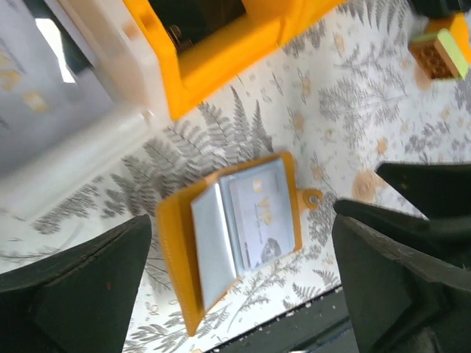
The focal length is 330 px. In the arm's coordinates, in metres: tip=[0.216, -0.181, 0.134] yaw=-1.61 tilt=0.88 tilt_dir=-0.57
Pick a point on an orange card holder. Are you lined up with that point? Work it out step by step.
Orange card holder: at (174, 217)
Where the gripper would land if lowered straight down: (178, 194)
Error right in the picture ≈ -0.004 m
Error up in the picture ≈ -0.015 m
Picture right, in the arm's axes = (cos(yaw), sin(yaw)) = (cos(-1.61), sin(-1.61)) = (-0.039, -0.999)
Picture up, in the arm's axes = (-sin(yaw), cos(yaw)) = (0.999, -0.039)
Move = error right × picture right + error up × picture up = -0.004 × (-0.039, -0.999) + (-0.015) × (0.999, -0.039) = (-0.015, 0.005) m
New position = tip + move = (0.216, -0.181) + (-0.015, 0.005) = (0.201, -0.176) m
Distance to move = √((-0.015)² + 0.005²) = 0.016 m
Lined up (within 0.02 m)? 0.016 < 0.02, so yes
